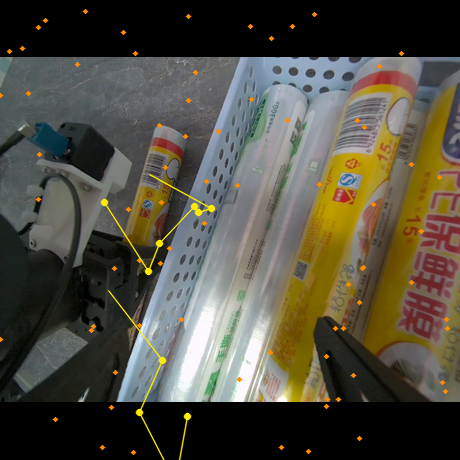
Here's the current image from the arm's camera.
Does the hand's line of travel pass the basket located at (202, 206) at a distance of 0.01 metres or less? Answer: no
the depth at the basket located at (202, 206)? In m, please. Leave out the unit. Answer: 0.166
